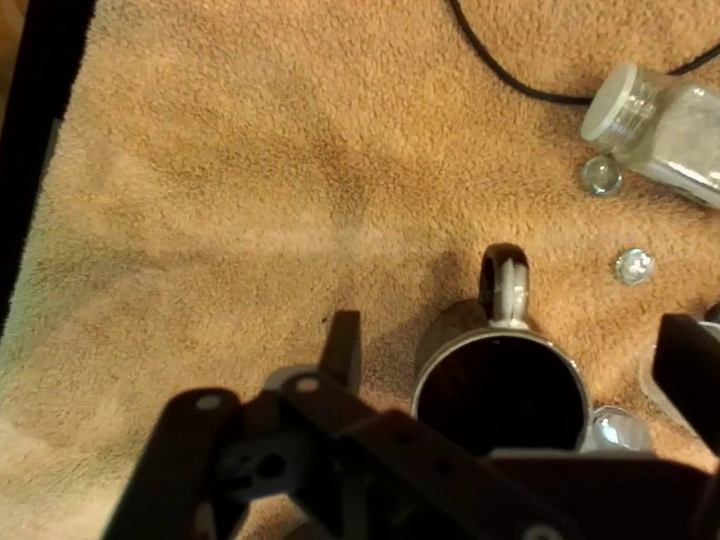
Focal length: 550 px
<question>Tell me how far into the scene the brown mug at column 500, row 367 sits, measured from the camera. Use inches.</question>
<answer>10.2 inches</answer>
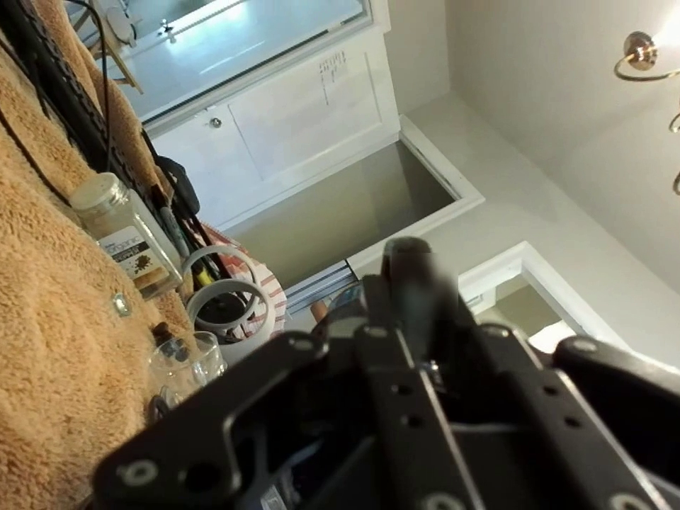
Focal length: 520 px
<question>Tell me how far into the scene the surface at column 411, row 327 sits, measured from the camera. Use inches.</question>
<answer>5.9 inches</answer>
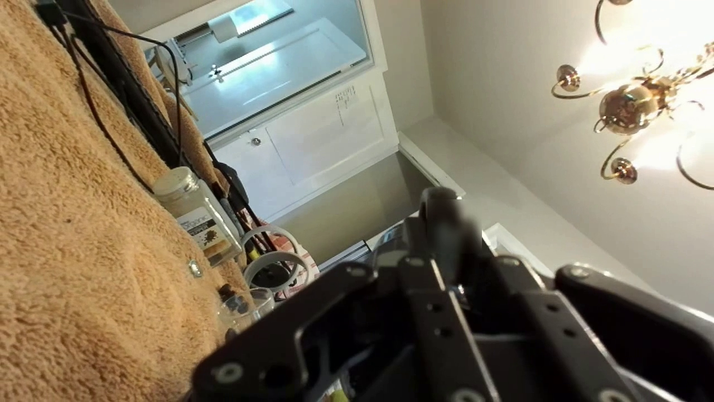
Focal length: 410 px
<question>Tell me how far into the scene the surface at column 245, row 381 sits, measured from the camera. Use inches.</question>
<answer>3.2 inches</answer>
